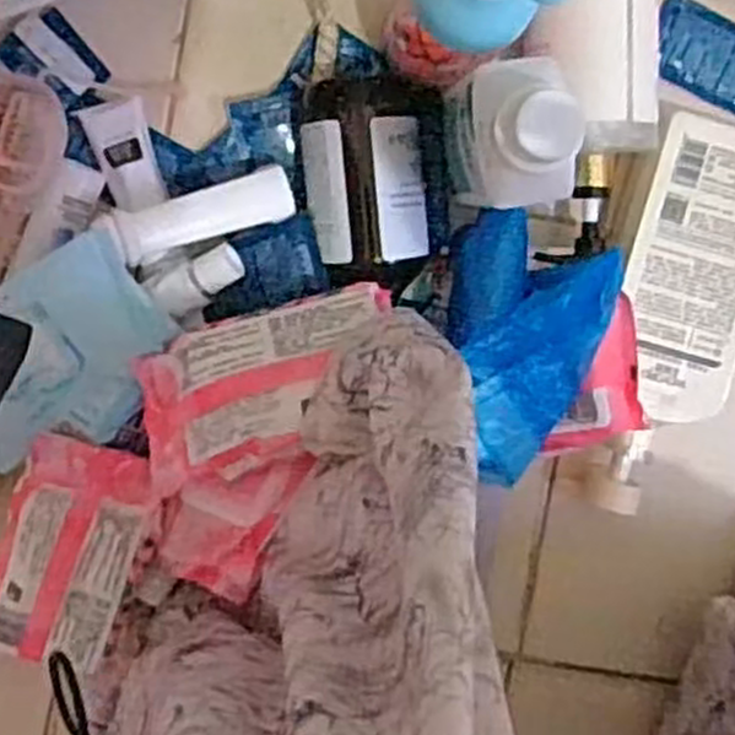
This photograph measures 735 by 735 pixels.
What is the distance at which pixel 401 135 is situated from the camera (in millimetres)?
583

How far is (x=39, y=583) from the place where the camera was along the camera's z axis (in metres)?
0.611

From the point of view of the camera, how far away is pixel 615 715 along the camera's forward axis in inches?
27.94

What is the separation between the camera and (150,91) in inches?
24.83

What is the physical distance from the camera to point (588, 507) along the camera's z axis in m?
0.691

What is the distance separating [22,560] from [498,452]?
0.959 feet

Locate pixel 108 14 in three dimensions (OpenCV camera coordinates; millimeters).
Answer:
(-171, -233, 625)

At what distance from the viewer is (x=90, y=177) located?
612mm

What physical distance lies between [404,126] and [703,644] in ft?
1.287

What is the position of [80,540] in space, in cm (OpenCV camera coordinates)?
(-17.3, 10.2, 60.6)

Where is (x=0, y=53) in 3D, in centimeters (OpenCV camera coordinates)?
(-23.2, -19.9, 60.5)

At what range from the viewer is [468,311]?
0.605 m

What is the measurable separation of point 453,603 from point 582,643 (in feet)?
1.383

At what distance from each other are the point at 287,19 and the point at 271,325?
0.218 m

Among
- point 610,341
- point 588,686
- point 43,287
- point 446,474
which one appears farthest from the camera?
point 588,686

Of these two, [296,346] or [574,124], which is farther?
[296,346]

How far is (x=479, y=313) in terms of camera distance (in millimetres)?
600

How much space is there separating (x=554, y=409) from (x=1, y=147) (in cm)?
37.5

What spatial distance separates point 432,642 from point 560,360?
295 millimetres

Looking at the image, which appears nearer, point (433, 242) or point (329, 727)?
point (329, 727)

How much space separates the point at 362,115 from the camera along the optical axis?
1.882ft

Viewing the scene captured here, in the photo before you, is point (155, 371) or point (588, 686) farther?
point (588, 686)

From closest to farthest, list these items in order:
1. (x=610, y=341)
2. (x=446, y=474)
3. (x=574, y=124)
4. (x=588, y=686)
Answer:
(x=446, y=474) < (x=574, y=124) < (x=610, y=341) < (x=588, y=686)
